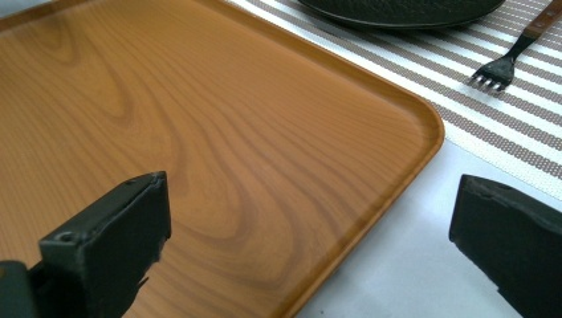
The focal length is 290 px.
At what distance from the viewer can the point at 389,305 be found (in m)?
0.13

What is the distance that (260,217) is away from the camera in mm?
151

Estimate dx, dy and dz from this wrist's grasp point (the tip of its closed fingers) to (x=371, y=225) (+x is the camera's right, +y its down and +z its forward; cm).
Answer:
(3.5, 2.6, 2.5)

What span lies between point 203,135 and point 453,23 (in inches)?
8.33

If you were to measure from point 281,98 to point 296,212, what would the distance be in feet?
0.29

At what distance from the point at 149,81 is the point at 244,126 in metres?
0.10

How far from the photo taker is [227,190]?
0.16m

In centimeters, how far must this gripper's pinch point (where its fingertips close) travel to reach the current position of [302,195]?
4.8

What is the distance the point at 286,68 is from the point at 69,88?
0.567 ft

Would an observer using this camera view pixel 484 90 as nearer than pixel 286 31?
Yes

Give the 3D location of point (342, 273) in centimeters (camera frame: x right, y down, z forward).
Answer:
(2.9, 5.4, 13.6)

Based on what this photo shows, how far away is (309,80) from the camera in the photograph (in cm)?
21.7

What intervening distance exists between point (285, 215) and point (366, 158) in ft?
0.20

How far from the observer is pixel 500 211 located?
0.07 m

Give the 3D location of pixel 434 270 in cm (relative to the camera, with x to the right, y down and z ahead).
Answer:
(7.2, 5.3, 13.4)

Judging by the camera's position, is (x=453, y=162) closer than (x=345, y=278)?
No

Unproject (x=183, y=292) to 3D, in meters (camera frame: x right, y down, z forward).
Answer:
(-0.044, 0.061, 0.130)

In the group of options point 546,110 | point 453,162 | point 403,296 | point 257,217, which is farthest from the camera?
point 546,110

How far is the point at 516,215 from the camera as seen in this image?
6.8 cm

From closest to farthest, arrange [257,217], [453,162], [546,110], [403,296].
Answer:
1. [403,296]
2. [257,217]
3. [453,162]
4. [546,110]

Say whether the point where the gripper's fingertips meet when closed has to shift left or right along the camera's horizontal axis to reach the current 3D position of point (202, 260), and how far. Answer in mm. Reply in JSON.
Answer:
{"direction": "left", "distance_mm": 47}

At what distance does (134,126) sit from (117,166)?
0.111 feet

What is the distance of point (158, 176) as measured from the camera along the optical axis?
82 mm

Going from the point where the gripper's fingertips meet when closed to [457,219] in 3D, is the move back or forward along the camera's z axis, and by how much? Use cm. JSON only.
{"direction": "back", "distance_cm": 2.6}

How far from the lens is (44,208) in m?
0.16

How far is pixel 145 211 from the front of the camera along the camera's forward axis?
74mm

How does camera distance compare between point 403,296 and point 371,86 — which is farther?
point 371,86
